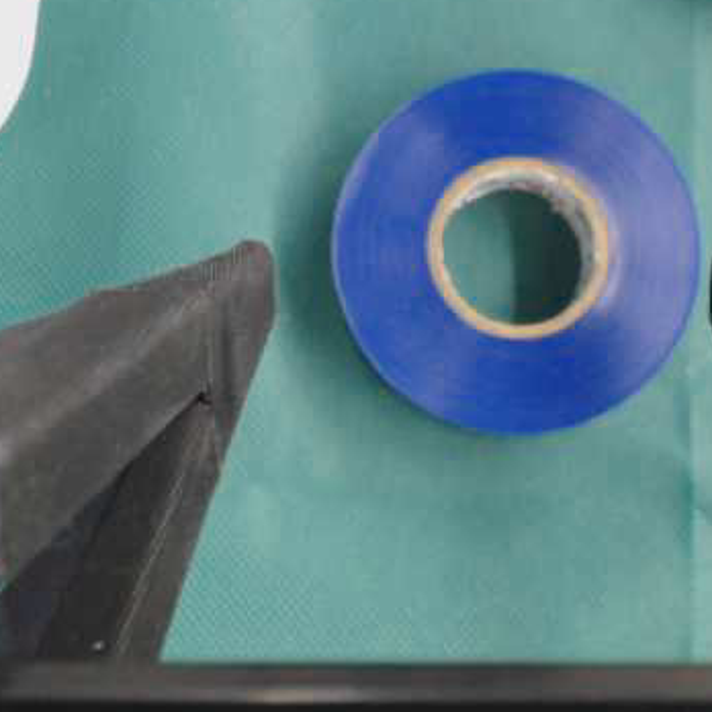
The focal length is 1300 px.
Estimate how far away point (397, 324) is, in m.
0.253
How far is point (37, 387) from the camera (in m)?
0.108
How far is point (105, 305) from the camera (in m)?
0.133
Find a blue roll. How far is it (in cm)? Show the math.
Position in the image: (506, 129)
Edges: (334, 252), (698, 252)
Span in the image = 698 - 334 = 364 px
Real span ~ 7.3 cm
Depth = focal length * real span / span in the image = 1300 * 7.3 / 364 = 26.1 cm
